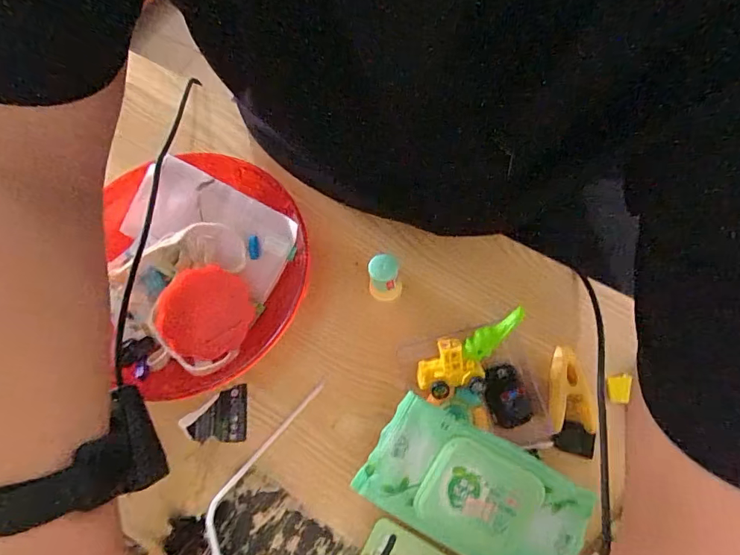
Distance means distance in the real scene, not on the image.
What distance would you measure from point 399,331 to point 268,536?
0.18m

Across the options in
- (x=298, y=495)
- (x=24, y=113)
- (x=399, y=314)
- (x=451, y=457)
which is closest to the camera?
(x=24, y=113)

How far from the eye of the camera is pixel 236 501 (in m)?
0.34

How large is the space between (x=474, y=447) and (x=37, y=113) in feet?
1.05

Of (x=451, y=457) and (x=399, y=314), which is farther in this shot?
(x=399, y=314)

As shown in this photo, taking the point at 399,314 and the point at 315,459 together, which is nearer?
the point at 315,459

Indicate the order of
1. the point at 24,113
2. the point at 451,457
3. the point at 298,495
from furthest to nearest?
the point at 298,495 → the point at 451,457 → the point at 24,113

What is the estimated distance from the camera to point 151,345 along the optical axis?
14.53 inches

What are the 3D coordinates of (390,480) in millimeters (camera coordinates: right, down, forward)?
(14, 137, 300)

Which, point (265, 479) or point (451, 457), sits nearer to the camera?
point (451, 457)

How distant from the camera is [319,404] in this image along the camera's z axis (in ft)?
1.18

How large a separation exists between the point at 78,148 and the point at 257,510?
275mm

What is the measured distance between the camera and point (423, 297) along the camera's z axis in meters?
0.39

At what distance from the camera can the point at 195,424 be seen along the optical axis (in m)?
0.36

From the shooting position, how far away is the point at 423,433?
0.971 feet

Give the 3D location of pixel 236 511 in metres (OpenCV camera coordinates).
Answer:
(-0.100, 0.177, 0.339)

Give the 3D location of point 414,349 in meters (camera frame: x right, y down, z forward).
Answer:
(0.038, 0.060, 0.369)

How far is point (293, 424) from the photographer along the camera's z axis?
35.8 centimetres

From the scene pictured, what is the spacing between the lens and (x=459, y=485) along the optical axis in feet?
0.95

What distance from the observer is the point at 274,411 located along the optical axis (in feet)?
1.19

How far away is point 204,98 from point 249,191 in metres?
0.15

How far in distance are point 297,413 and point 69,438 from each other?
6.01 inches

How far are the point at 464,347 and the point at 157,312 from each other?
0.808ft
